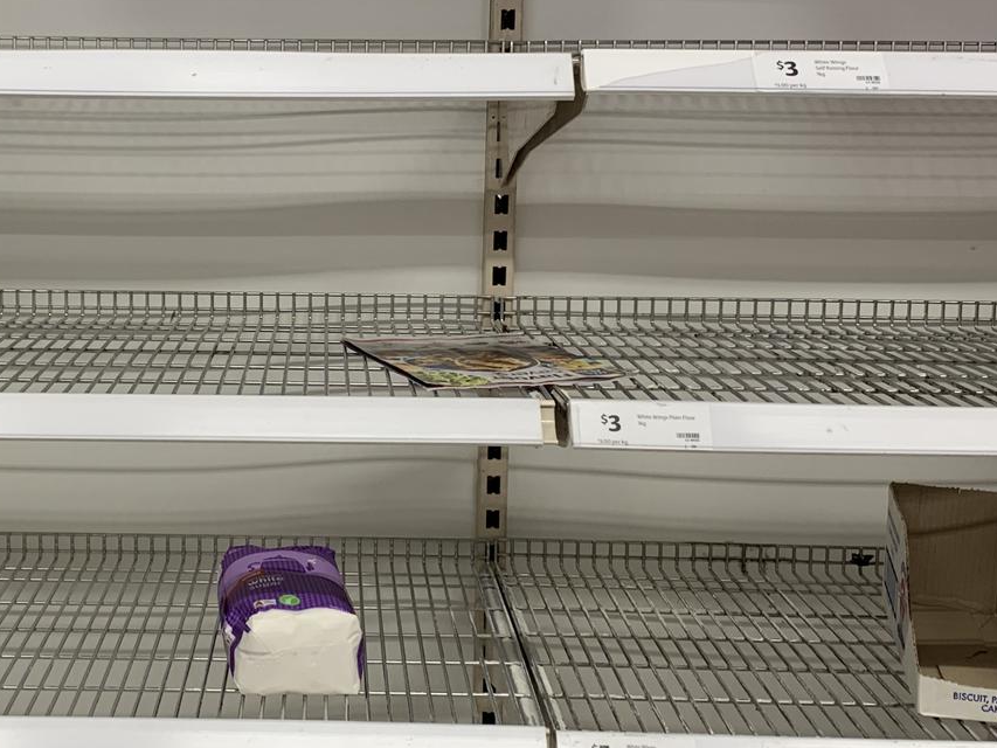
Query: The spot at pixel [122, 532] or the white shelf edge strip at pixel [64, 76], farther from camera? Format: JSON
Result: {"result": "spot at pixel [122, 532]"}
Query: At what distance from the camera does the price tag at pixel [821, 71] appear in metres? Format: JSON
Result: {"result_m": 1.54}
Query: Let me check the distance from the price tag at pixel [821, 71] to the white shelf edge strip at pixel [64, 76]. Report lengths in metres. Format: JSON
Result: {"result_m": 0.65}
Query: How far off is the spot at pixel [63, 216] from whoever took this picture in metres? Format: JSON
Result: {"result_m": 2.06}
